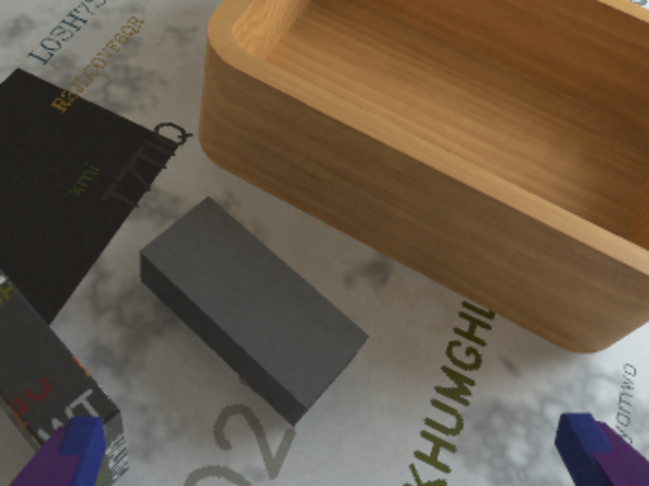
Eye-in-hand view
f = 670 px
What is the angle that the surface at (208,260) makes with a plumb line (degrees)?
90
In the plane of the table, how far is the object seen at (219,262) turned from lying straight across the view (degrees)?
40
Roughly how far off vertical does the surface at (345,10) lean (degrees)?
90
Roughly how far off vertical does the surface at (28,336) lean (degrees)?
90
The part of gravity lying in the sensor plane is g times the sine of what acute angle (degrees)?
32
